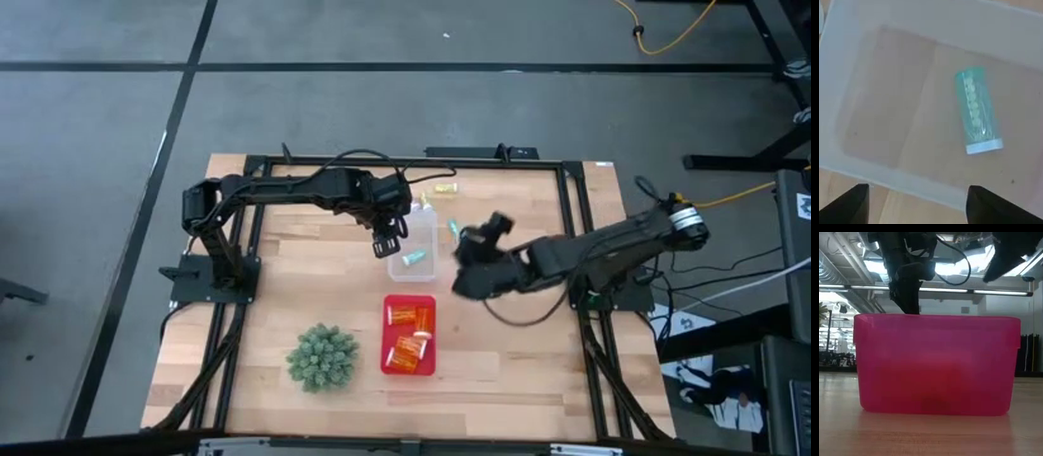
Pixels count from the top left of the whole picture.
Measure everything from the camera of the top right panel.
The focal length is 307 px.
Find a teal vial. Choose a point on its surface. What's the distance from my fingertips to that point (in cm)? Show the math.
Where the fingertips would meet: pixel (919, 201), depth ≈ 11.0 cm
Teal vial: pixel (978, 112), depth ≈ 22.5 cm
Ahead = object depth − fingertip depth = 22.5 − 11.0 = 11.5 cm
Right of the fingertips ≈ 5.4 cm
Down from the fingertips ≈ -4.5 cm
Distance = √(ahead² + right² + down²) = √(11.5² + 5.4² + (-4.5)²) = 13.5 cm
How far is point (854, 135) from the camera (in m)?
0.25
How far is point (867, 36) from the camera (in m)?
0.25
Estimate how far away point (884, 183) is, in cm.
24.7
